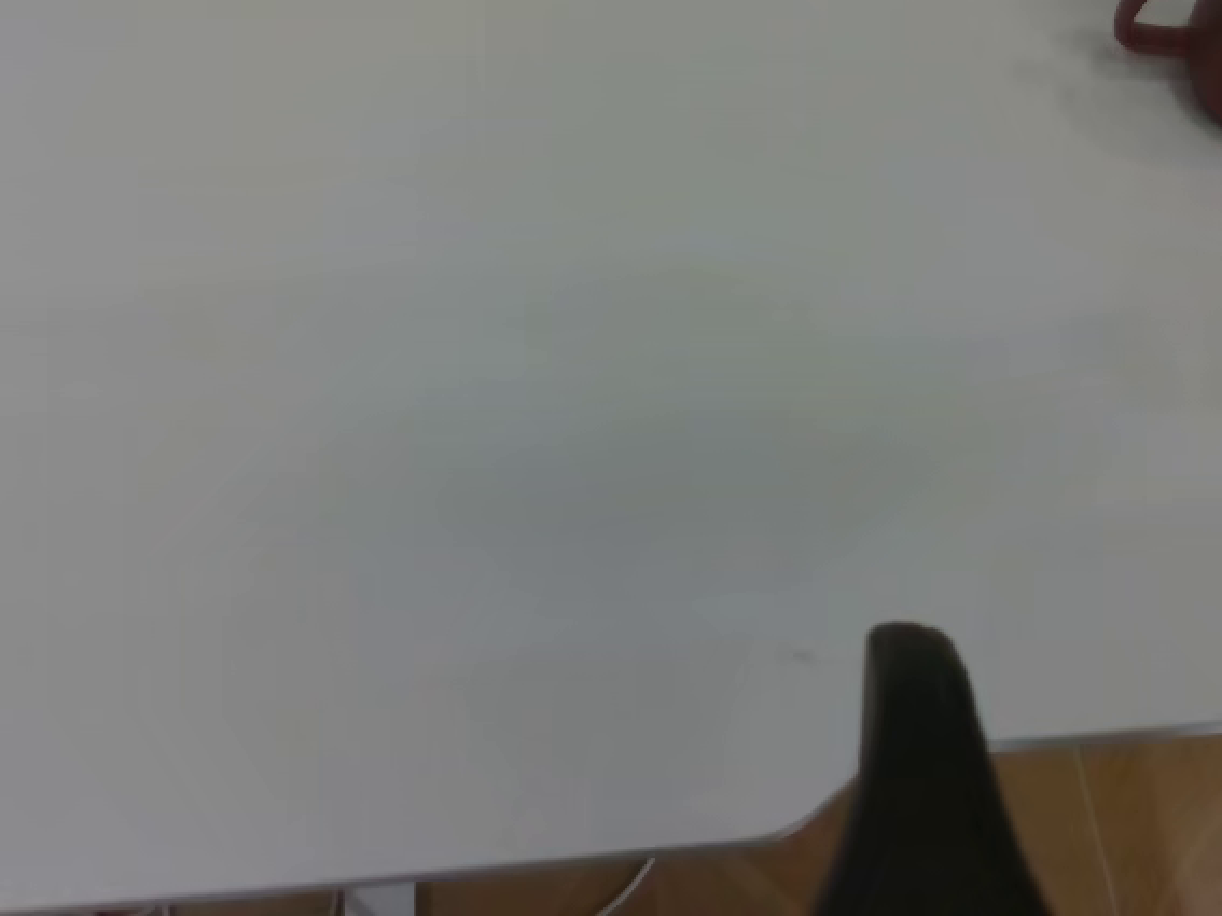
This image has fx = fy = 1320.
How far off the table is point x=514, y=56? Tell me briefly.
Point x=514, y=56 is 0.0 inches above the table.
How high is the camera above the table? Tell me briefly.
The camera is 18.6 inches above the table.
